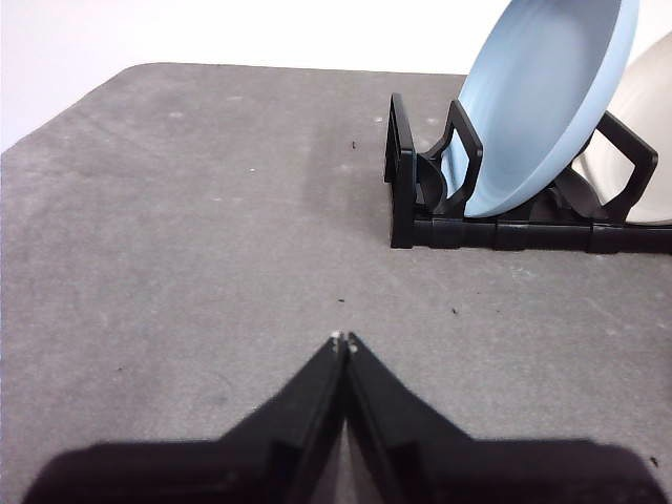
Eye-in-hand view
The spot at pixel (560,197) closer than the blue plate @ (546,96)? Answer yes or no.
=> no
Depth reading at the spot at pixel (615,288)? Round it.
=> 33 centimeters
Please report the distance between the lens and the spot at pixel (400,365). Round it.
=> 27 centimeters
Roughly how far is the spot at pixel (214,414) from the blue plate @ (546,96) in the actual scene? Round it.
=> 30 centimeters
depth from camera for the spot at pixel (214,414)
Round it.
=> 24 centimeters
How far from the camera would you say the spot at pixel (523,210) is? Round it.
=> 35 centimeters
